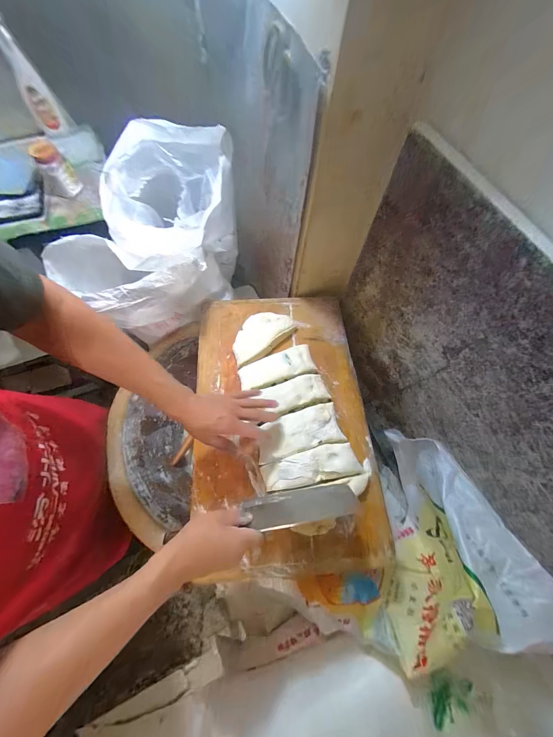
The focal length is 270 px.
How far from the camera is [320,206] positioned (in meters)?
0.62

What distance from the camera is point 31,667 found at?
252mm

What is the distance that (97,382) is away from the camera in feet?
4.17

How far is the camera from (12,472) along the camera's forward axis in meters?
0.25

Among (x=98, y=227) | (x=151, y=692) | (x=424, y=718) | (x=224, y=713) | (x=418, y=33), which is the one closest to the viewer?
(x=418, y=33)

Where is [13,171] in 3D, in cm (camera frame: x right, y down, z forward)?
(-76.4, -57.4, 78.2)

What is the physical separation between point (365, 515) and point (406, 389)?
0.971 ft

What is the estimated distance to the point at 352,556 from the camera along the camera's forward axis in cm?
52.2

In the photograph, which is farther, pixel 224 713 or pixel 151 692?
pixel 151 692

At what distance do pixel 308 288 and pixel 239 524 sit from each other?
61.6cm

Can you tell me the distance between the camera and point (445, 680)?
48.2cm

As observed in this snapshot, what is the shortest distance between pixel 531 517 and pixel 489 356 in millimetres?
286

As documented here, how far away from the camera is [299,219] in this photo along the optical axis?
0.56 meters

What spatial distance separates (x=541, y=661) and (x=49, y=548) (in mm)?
845

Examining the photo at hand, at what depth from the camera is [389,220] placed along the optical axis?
1.651ft

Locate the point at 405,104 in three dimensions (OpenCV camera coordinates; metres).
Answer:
(0.199, -0.407, 0.415)

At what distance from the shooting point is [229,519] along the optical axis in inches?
16.10

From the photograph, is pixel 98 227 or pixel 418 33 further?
pixel 98 227

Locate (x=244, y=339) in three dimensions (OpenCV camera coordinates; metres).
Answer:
(-0.082, -0.075, 0.693)

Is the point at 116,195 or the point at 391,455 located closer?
the point at 116,195

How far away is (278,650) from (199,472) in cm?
46.9

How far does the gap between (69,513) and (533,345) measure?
0.68 metres

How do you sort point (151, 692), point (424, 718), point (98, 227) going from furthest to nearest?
point (151, 692), point (98, 227), point (424, 718)
